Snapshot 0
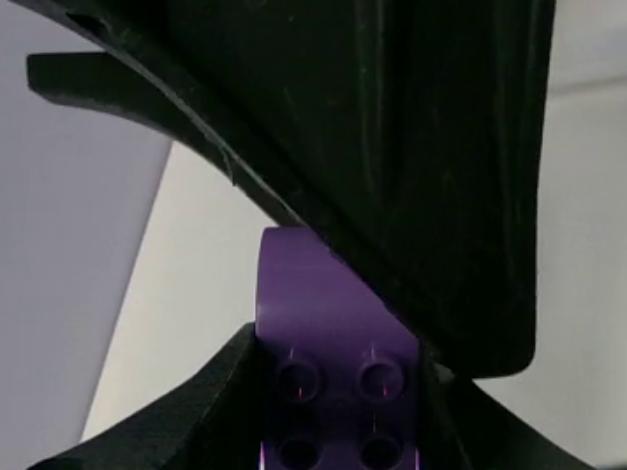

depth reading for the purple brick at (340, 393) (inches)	5.3
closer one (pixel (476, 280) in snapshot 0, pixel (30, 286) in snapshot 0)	pixel (476, 280) in snapshot 0
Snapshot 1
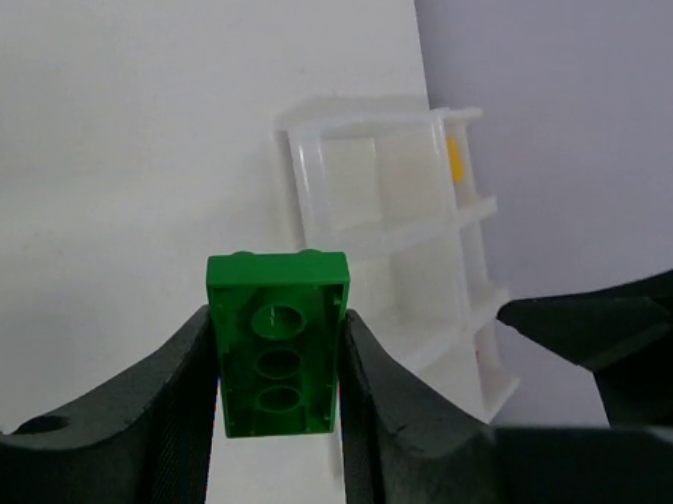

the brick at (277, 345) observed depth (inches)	5.3
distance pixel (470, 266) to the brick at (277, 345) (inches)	26.7
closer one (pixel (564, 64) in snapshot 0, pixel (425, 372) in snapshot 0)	pixel (425, 372) in snapshot 0
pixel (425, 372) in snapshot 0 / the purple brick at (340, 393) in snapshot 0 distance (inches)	1.0
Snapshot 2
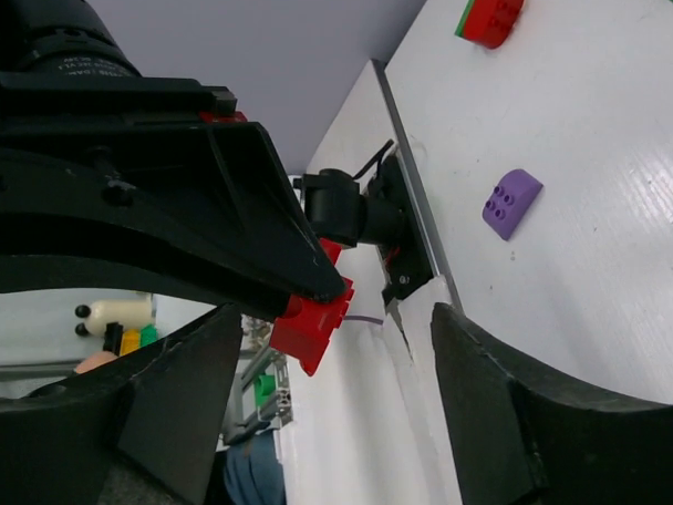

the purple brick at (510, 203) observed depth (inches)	15.5
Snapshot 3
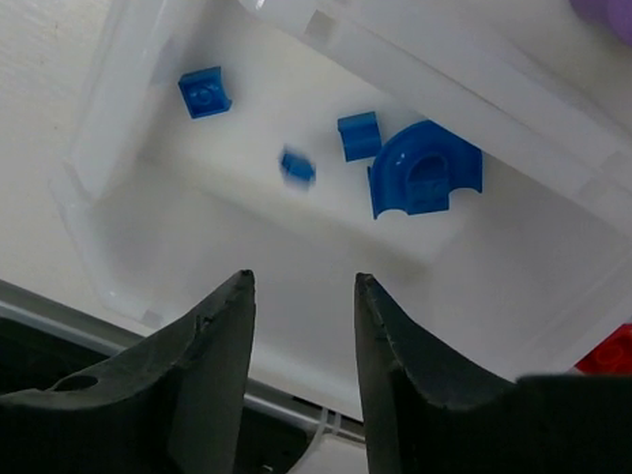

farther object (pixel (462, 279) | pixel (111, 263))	pixel (462, 279)
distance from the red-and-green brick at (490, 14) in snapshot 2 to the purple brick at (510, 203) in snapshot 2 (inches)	7.7
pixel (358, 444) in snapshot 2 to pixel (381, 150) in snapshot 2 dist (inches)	16.9
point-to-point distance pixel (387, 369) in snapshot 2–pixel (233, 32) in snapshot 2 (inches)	20.9
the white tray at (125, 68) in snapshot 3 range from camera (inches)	6.8
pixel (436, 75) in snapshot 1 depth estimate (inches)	31.6
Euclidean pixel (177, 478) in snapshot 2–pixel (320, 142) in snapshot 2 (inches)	31.4
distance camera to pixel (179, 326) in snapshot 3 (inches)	4.1
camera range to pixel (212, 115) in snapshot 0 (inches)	3.8
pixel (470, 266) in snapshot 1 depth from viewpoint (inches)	30.9
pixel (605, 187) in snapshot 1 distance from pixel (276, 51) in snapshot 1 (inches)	17.2
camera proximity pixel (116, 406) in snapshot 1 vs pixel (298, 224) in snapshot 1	pixel (116, 406) in snapshot 1
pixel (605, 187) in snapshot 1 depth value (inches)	27.9
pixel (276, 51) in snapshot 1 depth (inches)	21.0
